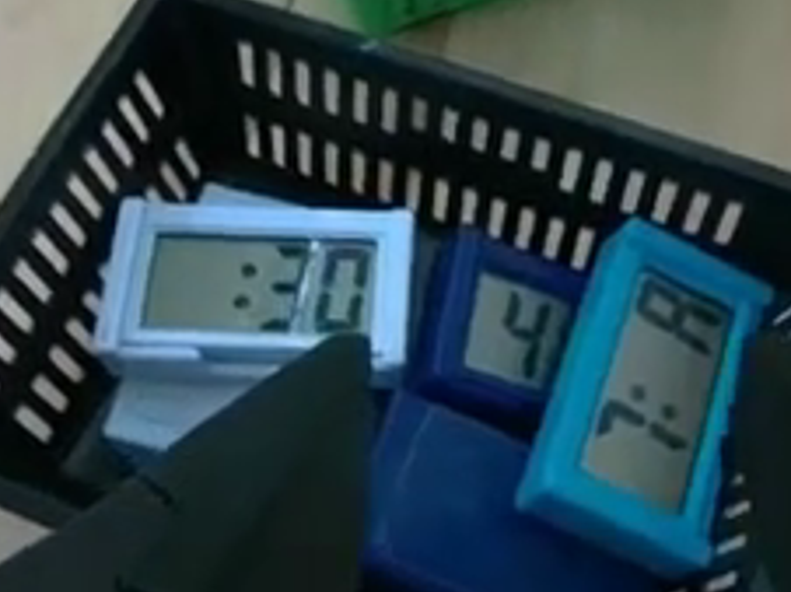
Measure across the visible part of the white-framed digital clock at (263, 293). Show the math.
Physical size ≈ 6.1 cm
Edge pixels: (105, 285), (406, 301)
Size in the image = sqrt((406 - 105)^2 + (301 - 285)^2) = 301 px
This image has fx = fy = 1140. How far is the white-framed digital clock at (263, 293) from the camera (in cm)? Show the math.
Depth = focal length * physical size / size in the image = 1140 * 6.1 / 301 = 23.1 cm
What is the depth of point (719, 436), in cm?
22.0
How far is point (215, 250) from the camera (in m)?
0.238
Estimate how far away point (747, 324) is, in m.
0.232
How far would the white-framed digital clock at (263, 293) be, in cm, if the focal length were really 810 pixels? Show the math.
Depth = focal length * physical size / size in the image = 810 * 6.1 / 301 = 16.4 cm
